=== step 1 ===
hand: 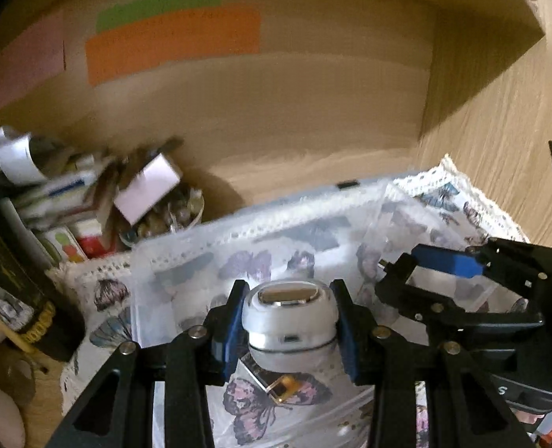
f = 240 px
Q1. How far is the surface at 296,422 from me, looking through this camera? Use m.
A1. ~0.129 meters.

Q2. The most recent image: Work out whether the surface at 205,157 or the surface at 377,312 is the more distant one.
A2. The surface at 205,157.

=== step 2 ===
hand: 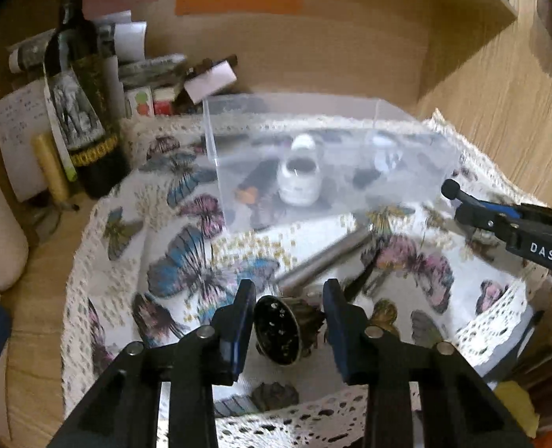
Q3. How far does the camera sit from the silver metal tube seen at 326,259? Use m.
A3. ~0.182 meters.

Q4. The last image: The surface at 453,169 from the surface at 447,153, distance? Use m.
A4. ~0.036 meters.

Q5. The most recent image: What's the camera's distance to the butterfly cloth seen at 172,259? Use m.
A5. ~0.173 meters.

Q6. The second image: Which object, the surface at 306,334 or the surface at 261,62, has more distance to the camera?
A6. The surface at 261,62.

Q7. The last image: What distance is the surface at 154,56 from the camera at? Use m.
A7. ~0.289 meters.

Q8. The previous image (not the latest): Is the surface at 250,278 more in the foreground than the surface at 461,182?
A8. Yes.

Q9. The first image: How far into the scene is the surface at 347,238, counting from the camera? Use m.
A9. ~0.277 meters.

